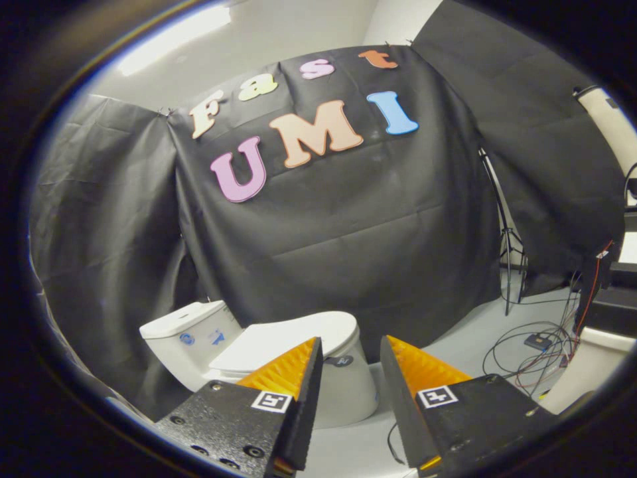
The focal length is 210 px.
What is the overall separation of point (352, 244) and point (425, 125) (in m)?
0.703

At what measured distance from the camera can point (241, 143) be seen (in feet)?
3.024

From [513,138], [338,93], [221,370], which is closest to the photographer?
[221,370]

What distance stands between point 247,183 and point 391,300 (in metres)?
0.857

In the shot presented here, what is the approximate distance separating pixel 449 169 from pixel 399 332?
0.842m

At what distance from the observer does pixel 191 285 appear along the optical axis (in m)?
0.811

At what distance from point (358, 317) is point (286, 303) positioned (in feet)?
1.029

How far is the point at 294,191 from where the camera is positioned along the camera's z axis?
86.8cm

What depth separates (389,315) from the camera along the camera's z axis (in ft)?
2.665

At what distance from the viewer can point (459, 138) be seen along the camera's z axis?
721 mm

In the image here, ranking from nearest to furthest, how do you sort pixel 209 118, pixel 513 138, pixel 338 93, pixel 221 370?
pixel 221 370 < pixel 513 138 < pixel 338 93 < pixel 209 118

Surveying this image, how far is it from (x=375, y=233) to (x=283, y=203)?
40.3 centimetres

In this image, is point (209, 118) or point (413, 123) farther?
point (209, 118)

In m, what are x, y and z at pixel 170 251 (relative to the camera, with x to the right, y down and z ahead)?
(-0.660, 0.058, 0.769)

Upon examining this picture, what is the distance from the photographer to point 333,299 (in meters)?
0.845

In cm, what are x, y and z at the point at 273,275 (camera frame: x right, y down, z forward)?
(-19.8, 17.4, 89.1)

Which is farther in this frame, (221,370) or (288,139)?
(288,139)

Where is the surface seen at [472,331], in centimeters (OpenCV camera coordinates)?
(71.2, 51.4, 72.4)

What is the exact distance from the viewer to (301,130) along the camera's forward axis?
2.810 ft

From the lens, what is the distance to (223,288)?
0.919 metres

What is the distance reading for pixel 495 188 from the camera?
0.756 metres

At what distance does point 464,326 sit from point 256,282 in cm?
104.1
